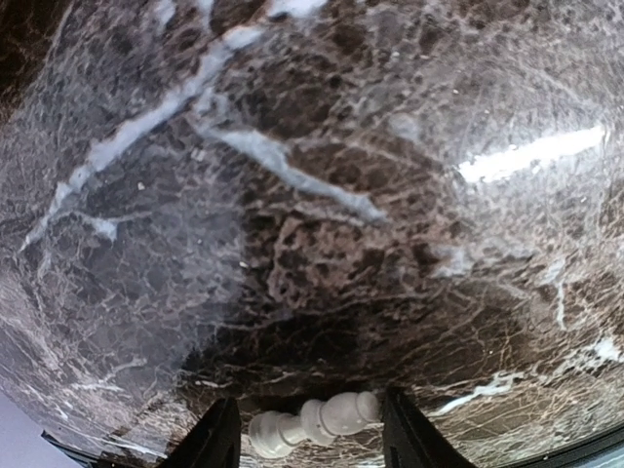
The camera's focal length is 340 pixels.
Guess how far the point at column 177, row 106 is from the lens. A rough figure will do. 6 centimetres
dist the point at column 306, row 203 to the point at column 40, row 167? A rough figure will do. 7 centimetres
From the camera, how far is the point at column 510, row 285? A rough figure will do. 6 centimetres
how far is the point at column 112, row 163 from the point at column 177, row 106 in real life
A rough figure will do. 2 centimetres
